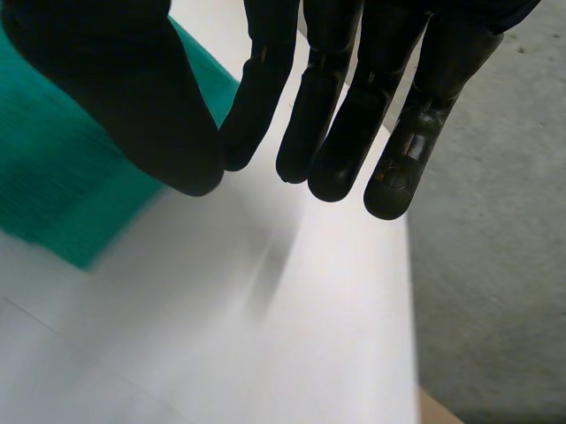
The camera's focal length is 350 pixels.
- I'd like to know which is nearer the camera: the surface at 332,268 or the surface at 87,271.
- the surface at 87,271
